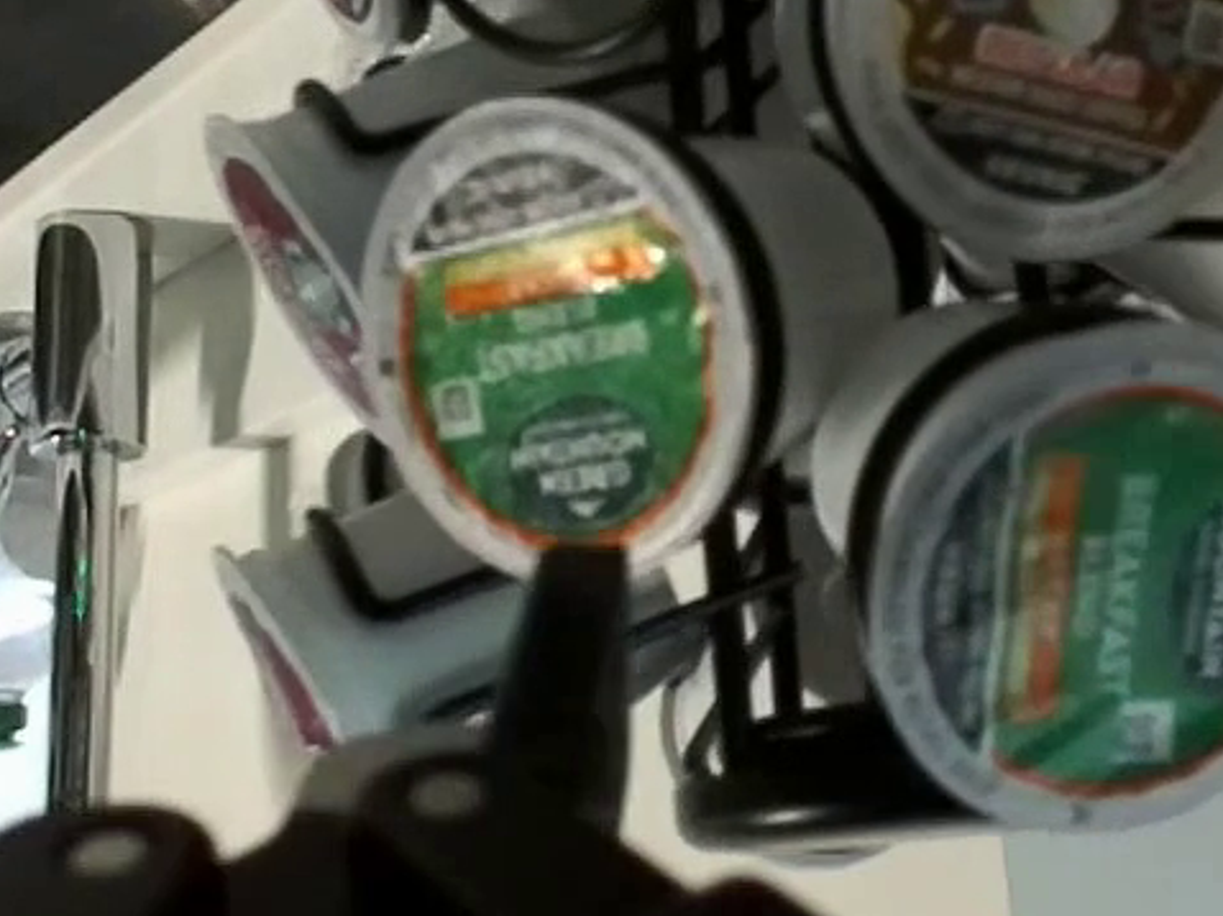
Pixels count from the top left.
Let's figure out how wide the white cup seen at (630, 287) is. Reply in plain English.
53 millimetres or so.

